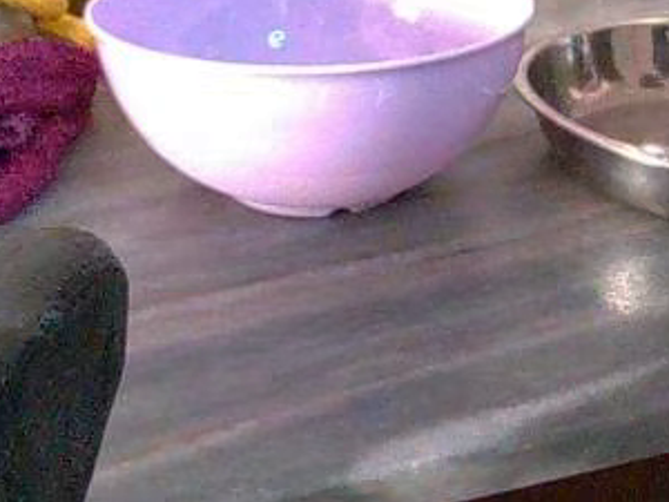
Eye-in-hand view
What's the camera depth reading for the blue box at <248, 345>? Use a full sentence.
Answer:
No blue box in view, so I can't say.
